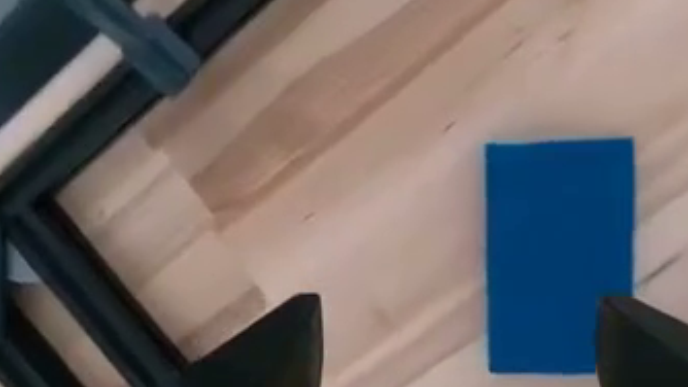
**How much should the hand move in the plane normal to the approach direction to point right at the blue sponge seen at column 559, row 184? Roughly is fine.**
To line the gripper up with the blue sponge seen at column 559, row 184 in its own frame, it should move 6 centimetres right and 3 centimetres down.

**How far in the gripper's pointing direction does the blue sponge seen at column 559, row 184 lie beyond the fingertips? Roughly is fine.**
The fingertips would draw even with the blue sponge seen at column 559, row 184 after a forward move of 18 centimetres.

